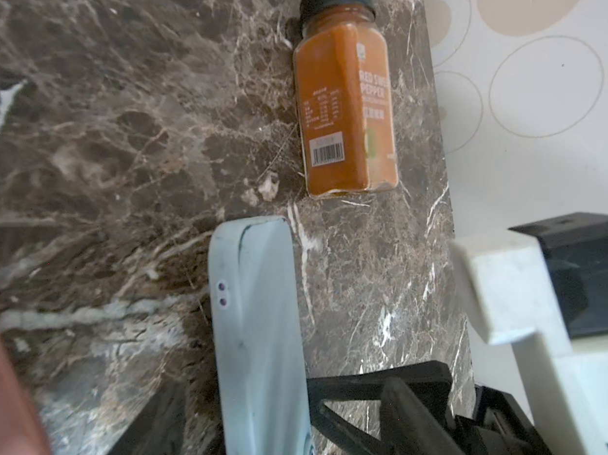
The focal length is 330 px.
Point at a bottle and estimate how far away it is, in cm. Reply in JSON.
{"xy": [345, 93], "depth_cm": 16.9}
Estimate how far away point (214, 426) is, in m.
0.144
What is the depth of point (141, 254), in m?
0.124
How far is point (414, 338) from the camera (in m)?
0.305
